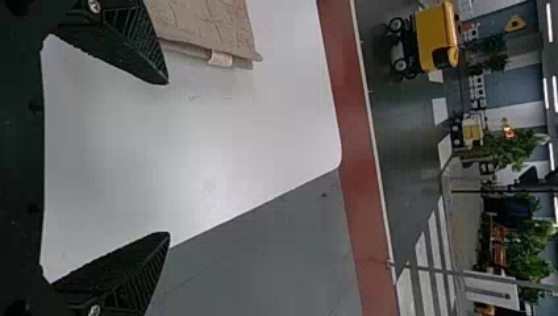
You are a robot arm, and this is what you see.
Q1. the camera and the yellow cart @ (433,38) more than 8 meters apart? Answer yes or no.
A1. No

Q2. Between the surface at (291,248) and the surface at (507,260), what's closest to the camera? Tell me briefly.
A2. The closer one is the surface at (291,248).

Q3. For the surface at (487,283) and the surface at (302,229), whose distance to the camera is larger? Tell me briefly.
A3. The farther one is the surface at (487,283).

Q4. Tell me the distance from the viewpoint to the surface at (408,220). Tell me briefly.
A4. It's 3.80 meters away.

